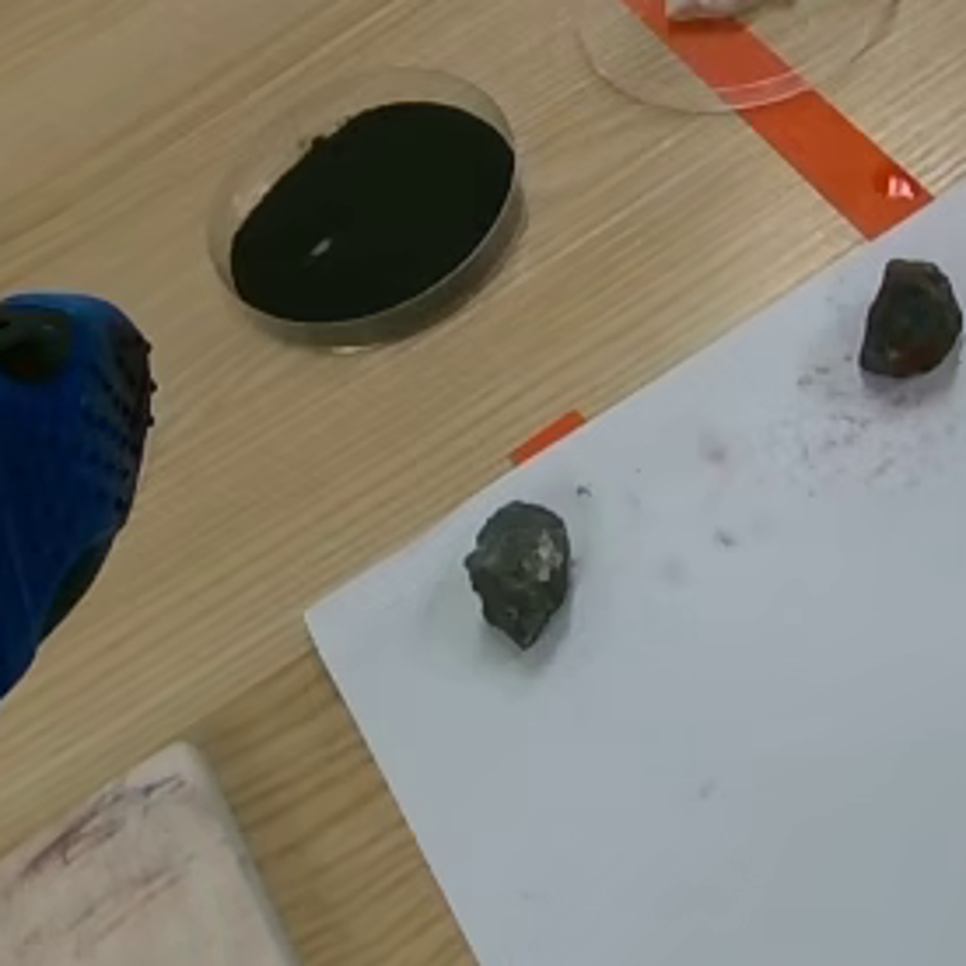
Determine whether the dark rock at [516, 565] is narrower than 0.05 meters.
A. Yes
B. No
A
